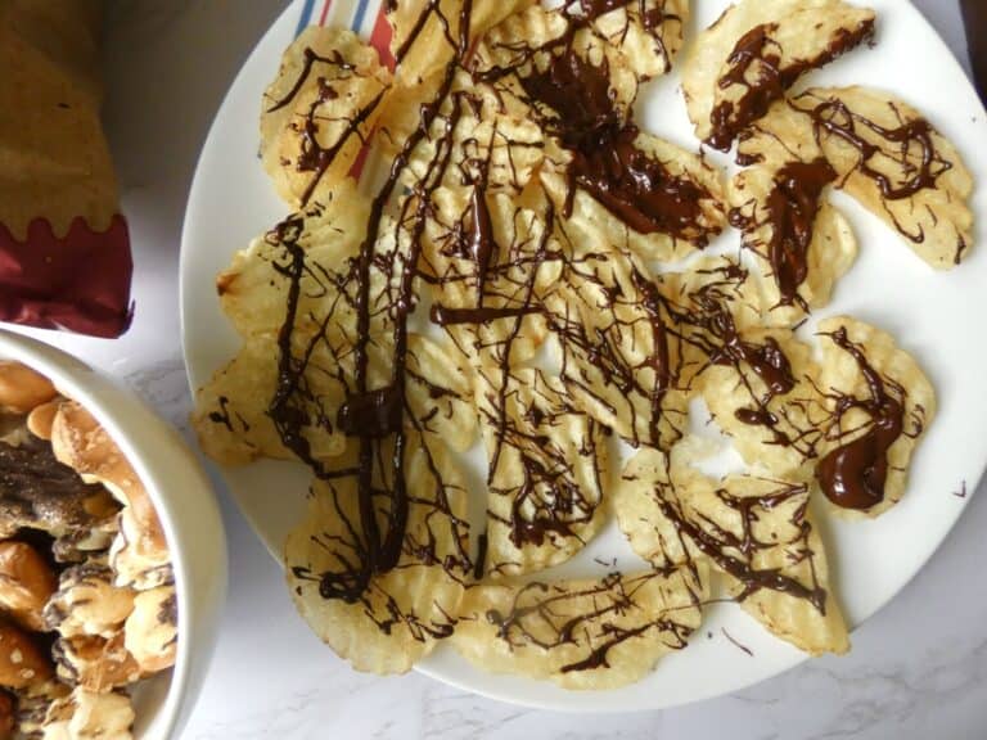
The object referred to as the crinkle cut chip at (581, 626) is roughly 2.9 inches long.
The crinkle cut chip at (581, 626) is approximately 1.2 inches in width.
